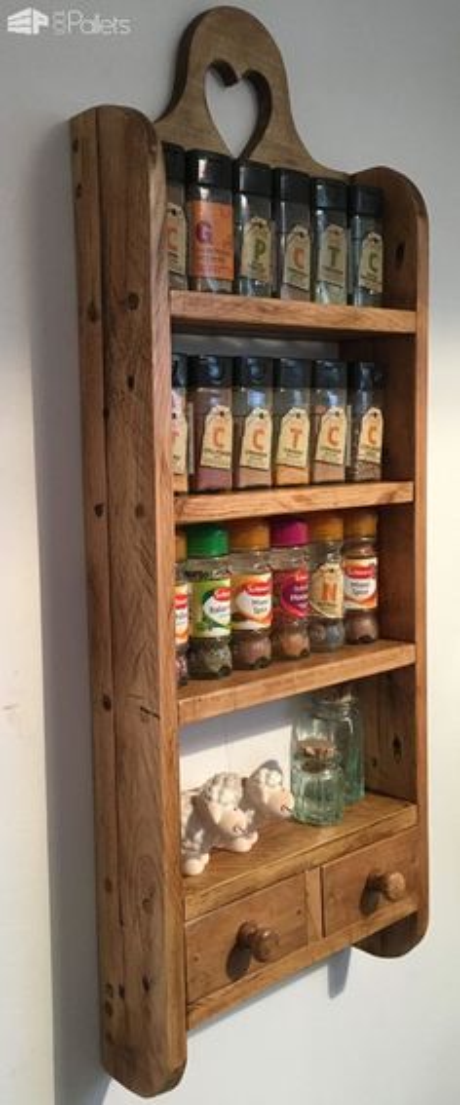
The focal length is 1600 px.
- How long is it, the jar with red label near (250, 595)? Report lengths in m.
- Around 0.104 metres
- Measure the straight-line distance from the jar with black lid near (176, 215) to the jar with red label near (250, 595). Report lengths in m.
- Around 0.272 metres
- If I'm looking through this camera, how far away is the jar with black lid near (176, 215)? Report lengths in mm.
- Around 1086 millimetres
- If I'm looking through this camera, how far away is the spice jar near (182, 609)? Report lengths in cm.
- Around 110.5 centimetres
